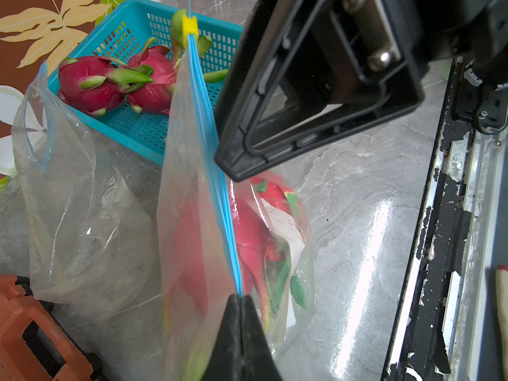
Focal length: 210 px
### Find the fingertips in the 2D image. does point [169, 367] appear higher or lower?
In the 2D image, point [169, 367] appears lower than the fingertips.

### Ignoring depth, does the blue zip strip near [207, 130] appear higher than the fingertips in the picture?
Yes.

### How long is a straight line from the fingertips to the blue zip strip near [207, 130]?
The gap is 82 mm.

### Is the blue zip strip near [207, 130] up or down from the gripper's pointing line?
Shift up.

